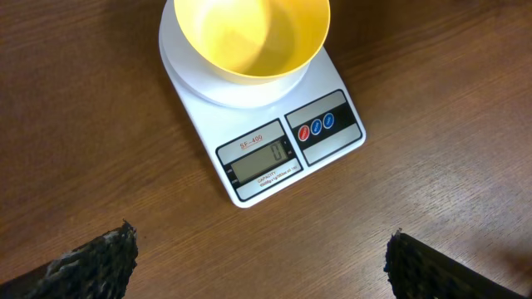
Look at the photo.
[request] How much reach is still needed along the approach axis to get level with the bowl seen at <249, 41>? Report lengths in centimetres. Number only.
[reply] 18.8
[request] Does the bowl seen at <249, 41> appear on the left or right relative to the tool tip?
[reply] left
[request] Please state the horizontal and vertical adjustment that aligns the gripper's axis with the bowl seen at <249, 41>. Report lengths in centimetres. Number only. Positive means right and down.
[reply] (-1.4, -5.3)
